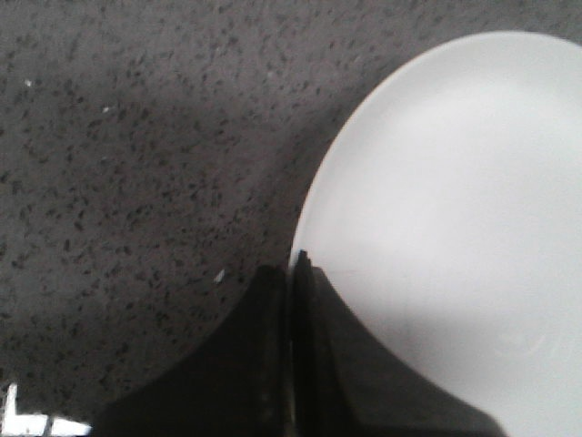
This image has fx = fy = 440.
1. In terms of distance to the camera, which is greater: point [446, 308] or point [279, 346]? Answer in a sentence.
Comparing point [446, 308] with point [279, 346], the object at greater depth is point [446, 308].
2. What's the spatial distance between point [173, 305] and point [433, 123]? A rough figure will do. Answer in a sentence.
Point [173, 305] and point [433, 123] are 12 centimetres apart.
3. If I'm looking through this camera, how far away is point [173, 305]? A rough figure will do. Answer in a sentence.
In this image, the depth of point [173, 305] is roughly 14 centimetres.
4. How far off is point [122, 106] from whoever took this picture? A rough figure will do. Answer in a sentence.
Seen from the camera, point [122, 106] lies at a depth of 15 centimetres.
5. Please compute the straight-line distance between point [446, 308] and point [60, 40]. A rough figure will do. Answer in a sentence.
The distance separating point [446, 308] and point [60, 40] is roughly 16 centimetres.
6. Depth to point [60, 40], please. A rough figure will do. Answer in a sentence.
Point [60, 40] is at a depth of 15 centimetres.
